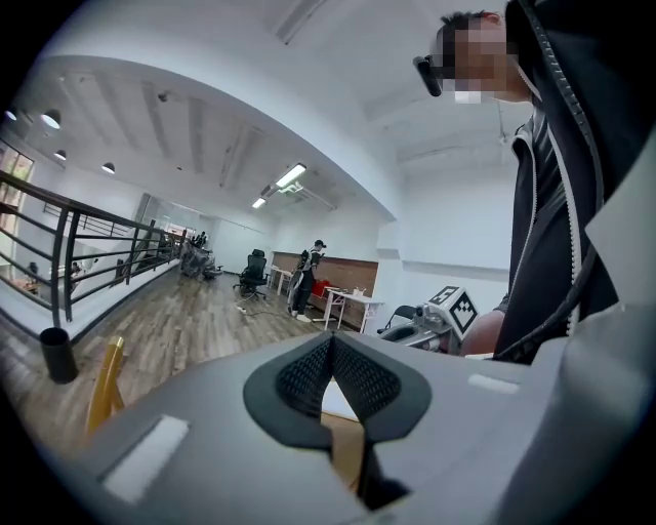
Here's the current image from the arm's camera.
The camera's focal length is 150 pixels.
- i need the depth for the surface at (214, 145)
Give it in m.
= 2.92
- What is the depth value of the surface at (412, 206) (m)?
= 2.41
- Find the real distance, not the image one, between the surface at (385, 125) and the surface at (412, 230). Give it in m.
= 1.70
- distance camera the surface at (275, 157)
Give it in m.
= 3.21
